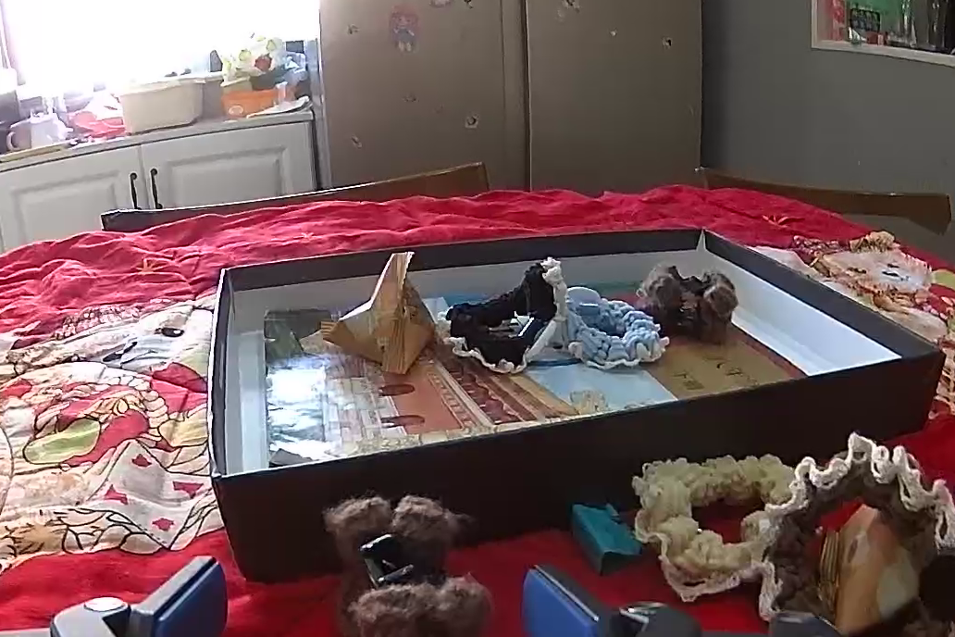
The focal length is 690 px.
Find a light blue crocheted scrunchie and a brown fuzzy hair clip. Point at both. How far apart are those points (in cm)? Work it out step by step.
Light blue crocheted scrunchie: pixel (628, 328), depth ≈ 34.1 cm
Brown fuzzy hair clip: pixel (417, 625), depth ≈ 15.0 cm
Offset across the image ≈ 14.9 cm
Depth offset = 34.1 − 15.0 = 19.1 cm
Distance = √(offset across the image² + depth offset²) = √(14.9² + 19.1²) = 24.2 cm
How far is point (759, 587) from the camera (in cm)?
18.9
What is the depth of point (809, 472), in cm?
17.3
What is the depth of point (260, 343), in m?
0.363
